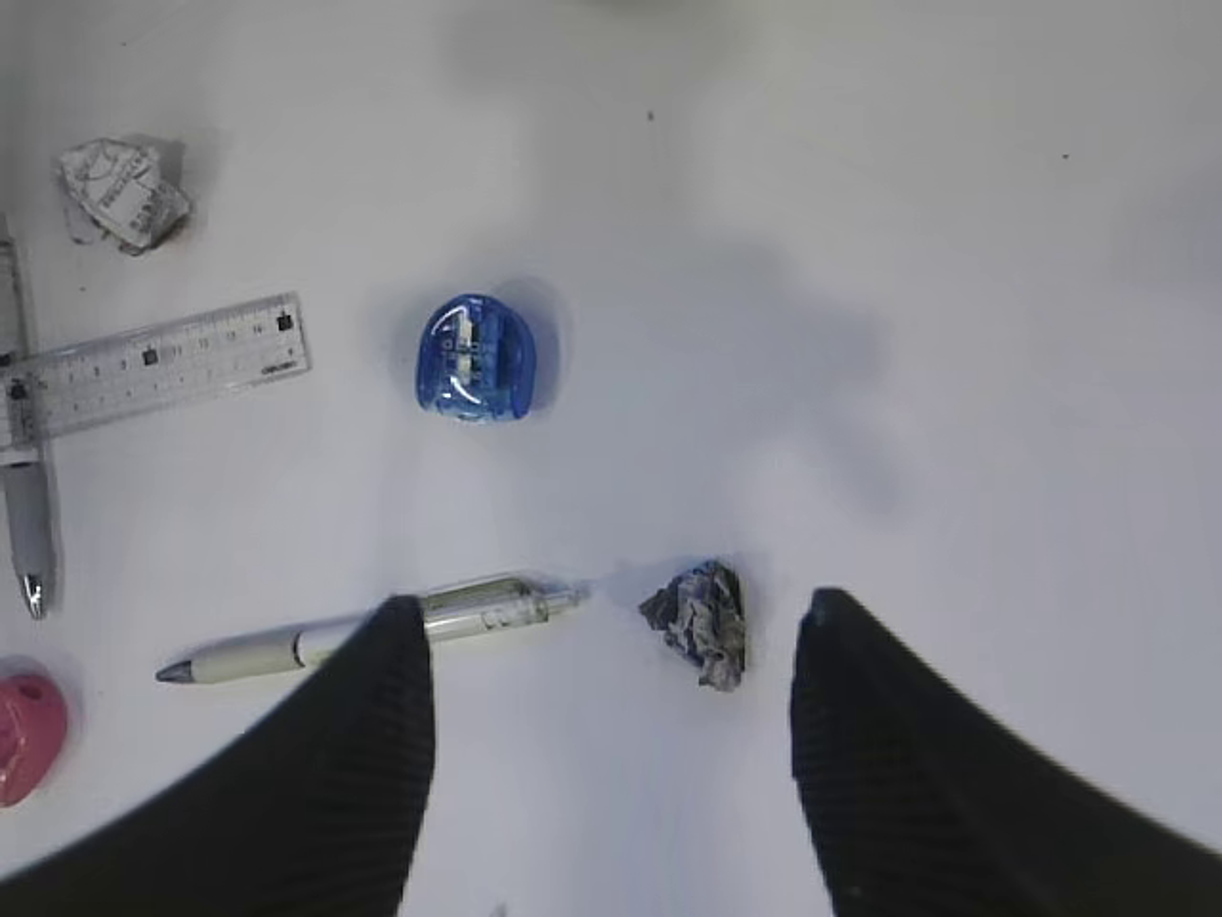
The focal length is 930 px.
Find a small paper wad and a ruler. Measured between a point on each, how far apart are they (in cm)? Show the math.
Small paper wad: pixel (111, 180), depth ≈ 32.1 cm
Ruler: pixel (222, 352), depth ≈ 33.4 cm
Offset across the image ≈ 6.6 cm
Depth offset = 33.4 − 32.1 = 1.3 cm
Distance = √(offset across the image² + depth offset²) = √(6.6² + 1.3²) = 6.7 cm
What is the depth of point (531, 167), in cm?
31.8
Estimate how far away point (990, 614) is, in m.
0.279
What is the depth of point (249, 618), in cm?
32.5
